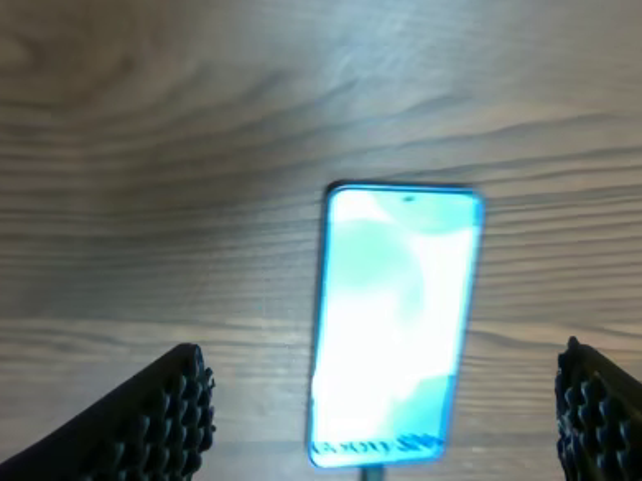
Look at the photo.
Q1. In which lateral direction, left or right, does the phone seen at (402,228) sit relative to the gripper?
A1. Pretty sure it's right.

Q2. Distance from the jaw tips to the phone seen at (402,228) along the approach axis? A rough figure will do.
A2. Approx. 15 cm.

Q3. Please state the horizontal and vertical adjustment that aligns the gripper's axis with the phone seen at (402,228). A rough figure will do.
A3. Go 2 cm to the right and 6 cm down.

